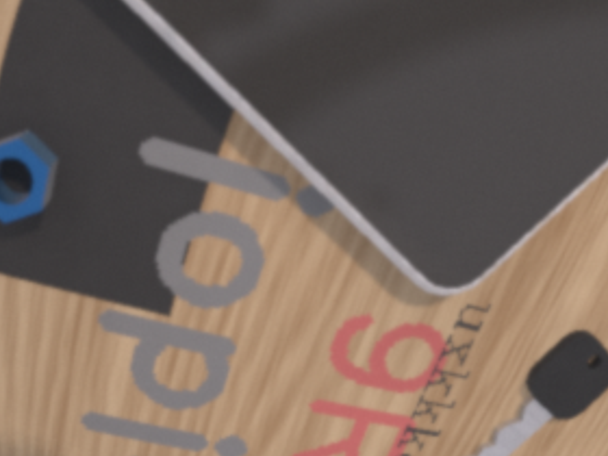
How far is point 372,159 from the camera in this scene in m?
0.11

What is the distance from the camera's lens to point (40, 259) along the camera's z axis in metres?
0.12

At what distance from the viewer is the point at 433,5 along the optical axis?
10.2 centimetres

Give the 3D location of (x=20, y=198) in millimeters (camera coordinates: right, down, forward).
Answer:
(-50, -6, 109)

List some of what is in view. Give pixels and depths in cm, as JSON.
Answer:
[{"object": "nut", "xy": [1, 192], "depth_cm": 10.8}, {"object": "key", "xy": [550, 396], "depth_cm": 14.0}]

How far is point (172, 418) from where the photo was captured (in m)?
0.13

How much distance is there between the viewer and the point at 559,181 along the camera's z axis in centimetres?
11.6

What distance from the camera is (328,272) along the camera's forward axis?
0.12 meters

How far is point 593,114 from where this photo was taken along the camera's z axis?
0.368ft

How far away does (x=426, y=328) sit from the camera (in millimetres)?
133

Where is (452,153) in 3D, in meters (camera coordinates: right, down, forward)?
(0.025, -0.013, 0.112)
